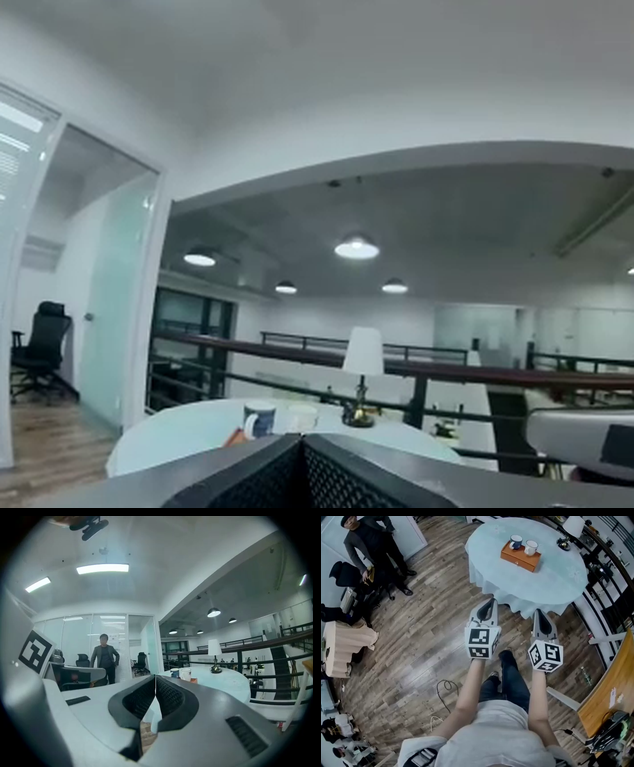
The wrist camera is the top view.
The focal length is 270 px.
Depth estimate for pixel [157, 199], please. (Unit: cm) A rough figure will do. ~204cm.
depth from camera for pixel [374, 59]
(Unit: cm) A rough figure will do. ~176cm.
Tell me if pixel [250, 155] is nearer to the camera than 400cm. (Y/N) Y.
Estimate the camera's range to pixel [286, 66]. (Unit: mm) ~2134mm.
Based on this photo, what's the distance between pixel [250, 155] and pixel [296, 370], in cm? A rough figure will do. ~550cm.
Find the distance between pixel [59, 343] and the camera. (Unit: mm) ~2181mm.
